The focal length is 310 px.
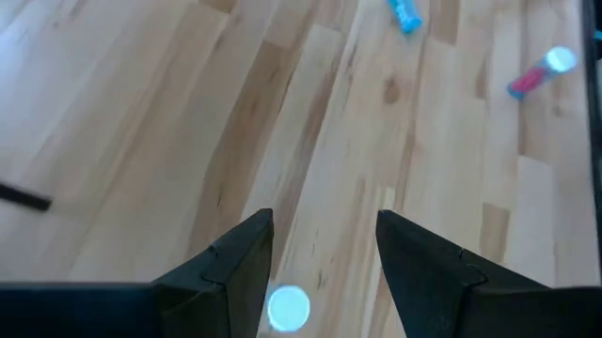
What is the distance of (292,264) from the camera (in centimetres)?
26.3

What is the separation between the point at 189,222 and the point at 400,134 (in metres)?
0.225

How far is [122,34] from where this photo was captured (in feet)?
0.997

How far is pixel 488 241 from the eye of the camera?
30.1cm

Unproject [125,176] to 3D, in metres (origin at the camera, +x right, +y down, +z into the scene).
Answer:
(-0.153, 0.004, 0.261)

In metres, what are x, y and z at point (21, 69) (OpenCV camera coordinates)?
(-0.256, -0.093, 0.274)

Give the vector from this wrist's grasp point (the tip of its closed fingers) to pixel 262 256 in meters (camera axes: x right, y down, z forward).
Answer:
(-0.021, 0.005, -0.024)

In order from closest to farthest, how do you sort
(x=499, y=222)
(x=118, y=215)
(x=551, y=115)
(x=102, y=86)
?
(x=118, y=215), (x=102, y=86), (x=499, y=222), (x=551, y=115)

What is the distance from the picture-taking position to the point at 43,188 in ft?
0.809

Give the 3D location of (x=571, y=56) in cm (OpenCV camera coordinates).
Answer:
(28.0, -12.0, 31.4)

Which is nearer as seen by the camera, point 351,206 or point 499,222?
point 351,206

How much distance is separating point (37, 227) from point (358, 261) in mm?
265

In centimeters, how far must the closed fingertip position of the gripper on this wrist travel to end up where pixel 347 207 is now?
18.1

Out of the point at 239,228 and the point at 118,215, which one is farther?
the point at 118,215

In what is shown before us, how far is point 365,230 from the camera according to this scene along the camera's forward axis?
284 millimetres

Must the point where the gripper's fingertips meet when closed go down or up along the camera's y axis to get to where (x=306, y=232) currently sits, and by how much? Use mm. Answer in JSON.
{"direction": "down", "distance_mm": 35}

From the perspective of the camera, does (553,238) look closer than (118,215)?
No

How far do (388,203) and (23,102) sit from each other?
1.123ft

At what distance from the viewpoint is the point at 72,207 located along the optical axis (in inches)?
9.70

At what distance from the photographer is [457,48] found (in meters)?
0.377

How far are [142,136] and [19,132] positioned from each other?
98 millimetres

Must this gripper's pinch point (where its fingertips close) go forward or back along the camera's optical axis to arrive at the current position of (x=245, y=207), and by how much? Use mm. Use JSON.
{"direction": "forward", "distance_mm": 161}

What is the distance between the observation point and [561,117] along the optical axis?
1.214 ft

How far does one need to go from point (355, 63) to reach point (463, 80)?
135 millimetres

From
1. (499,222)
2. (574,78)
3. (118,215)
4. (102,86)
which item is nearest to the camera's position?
(118,215)

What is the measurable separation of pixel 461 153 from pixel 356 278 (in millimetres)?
179

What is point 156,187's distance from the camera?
26.3 cm
